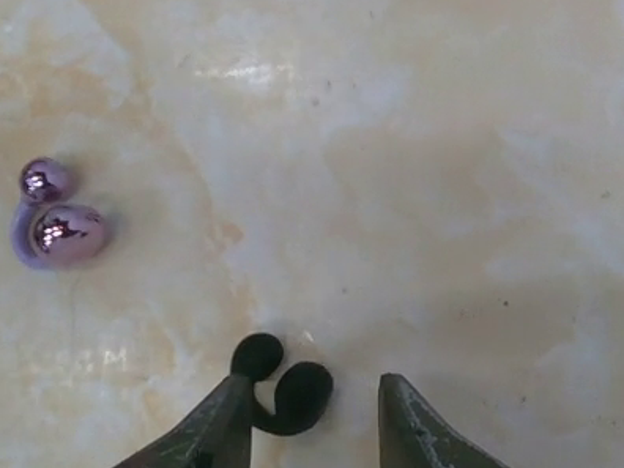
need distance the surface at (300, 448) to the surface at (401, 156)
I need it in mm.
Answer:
about 81 millimeters
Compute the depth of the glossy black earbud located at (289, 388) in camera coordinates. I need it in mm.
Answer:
about 171 millimeters
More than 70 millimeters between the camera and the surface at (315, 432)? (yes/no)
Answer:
yes
